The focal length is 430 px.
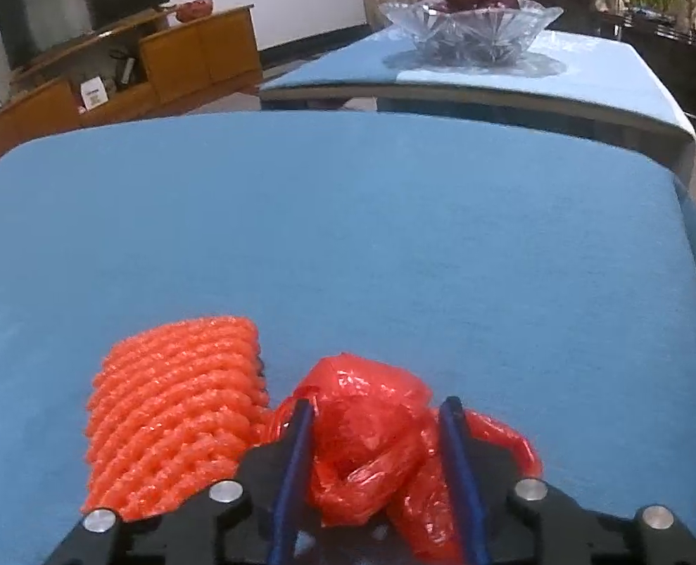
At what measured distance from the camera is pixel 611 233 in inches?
8.41

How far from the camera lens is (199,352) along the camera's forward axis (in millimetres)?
146

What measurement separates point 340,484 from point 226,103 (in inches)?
107.01

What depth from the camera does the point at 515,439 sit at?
4.54 inches

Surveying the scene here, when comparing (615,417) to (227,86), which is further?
(227,86)

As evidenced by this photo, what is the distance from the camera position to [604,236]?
0.697ft

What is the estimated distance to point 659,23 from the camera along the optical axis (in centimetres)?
124.7

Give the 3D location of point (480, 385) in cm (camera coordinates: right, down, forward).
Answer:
(5.0, 3.9, 15.6)

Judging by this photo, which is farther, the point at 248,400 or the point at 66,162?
the point at 66,162

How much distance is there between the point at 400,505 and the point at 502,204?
195 millimetres

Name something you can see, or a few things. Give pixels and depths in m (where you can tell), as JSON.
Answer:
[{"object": "orange foam net sleeve", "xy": [173, 418]}, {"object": "blue tablecloth", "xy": [307, 242], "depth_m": 0.246}, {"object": "crumpled red plastic bag", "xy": [370, 439], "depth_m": 0.110}]

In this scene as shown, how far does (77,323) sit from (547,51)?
2.406 ft

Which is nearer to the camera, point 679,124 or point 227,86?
point 679,124

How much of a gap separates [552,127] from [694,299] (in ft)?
1.01

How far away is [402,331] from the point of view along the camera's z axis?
0.604ft

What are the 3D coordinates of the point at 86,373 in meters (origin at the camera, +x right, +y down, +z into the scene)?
(-0.138, 0.046, 0.194)

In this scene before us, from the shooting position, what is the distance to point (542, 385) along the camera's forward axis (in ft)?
0.50

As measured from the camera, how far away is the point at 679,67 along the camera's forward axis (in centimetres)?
127.8
